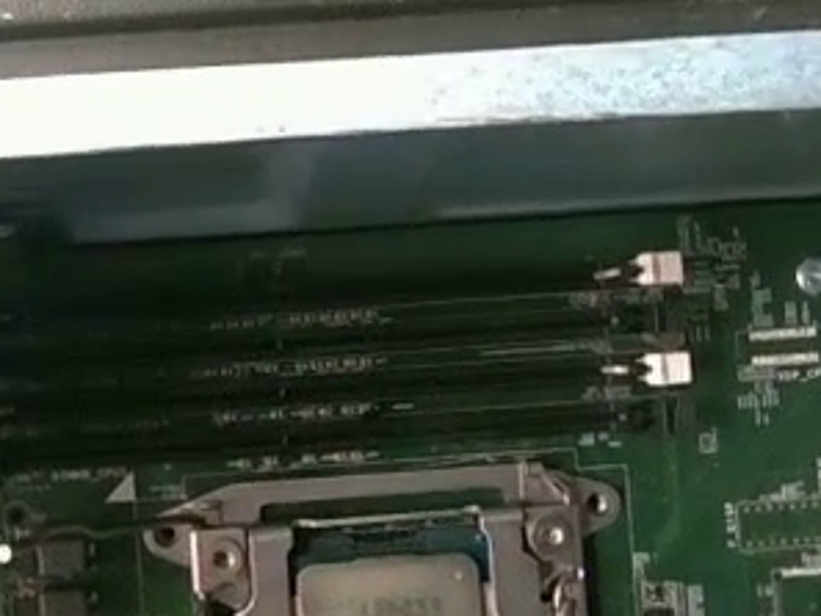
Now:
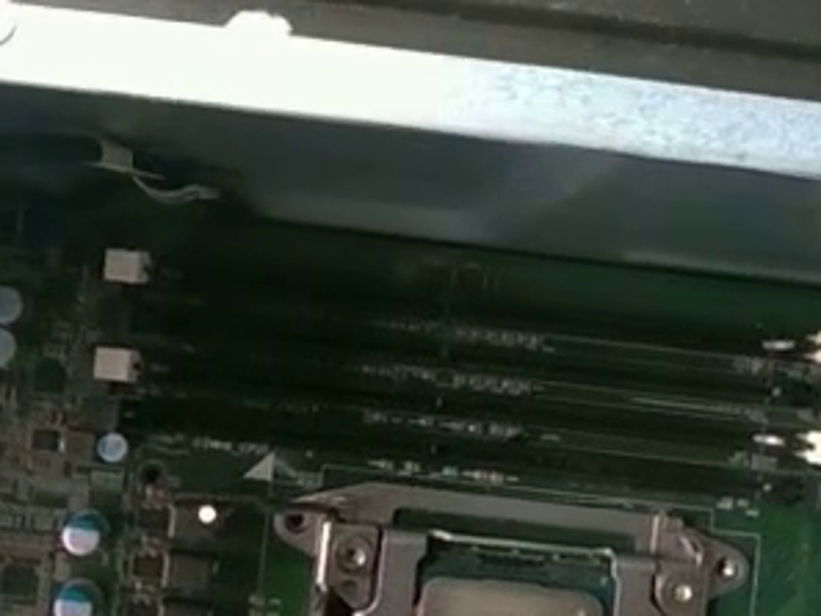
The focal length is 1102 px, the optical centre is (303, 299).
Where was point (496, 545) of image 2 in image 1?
[367, 523]
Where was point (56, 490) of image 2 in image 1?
out of view
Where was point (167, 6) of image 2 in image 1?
out of view
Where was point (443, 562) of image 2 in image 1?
[313, 549]
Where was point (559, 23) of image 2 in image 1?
[78, 30]
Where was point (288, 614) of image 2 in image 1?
out of view
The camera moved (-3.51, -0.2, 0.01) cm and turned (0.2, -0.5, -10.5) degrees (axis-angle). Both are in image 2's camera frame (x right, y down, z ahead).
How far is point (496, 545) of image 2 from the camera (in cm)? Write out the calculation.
Same point in image 1: (367, 523)
Lens distortion: small
With the camera's turn undone = (367, 523) rotated by (-0.2, 0.5, 10.5) degrees = (334, 536)
Disparity in x = 334 − 496 = -162 px
Pixels from centre = 334 − 303 = 31 px
Depth = (focal length × move right − pixels from centre × move ahead) ÷ disparity = (1102 × (-3.51) − 31 × 0.01) ÷ (-162) = (-3868.02 − 0.31) ÷ (-162) = -3868.33 ÷ (-162) = 23.9 cm
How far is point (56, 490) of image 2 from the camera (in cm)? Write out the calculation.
Same point in image 1: out of view, so can't triangulate
Depth ≈ 23.8 cm
